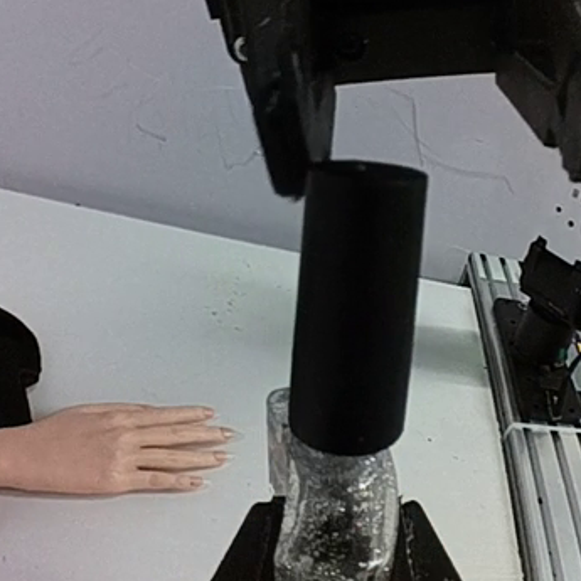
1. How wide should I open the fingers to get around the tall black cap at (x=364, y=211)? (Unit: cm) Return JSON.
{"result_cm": 1.3}
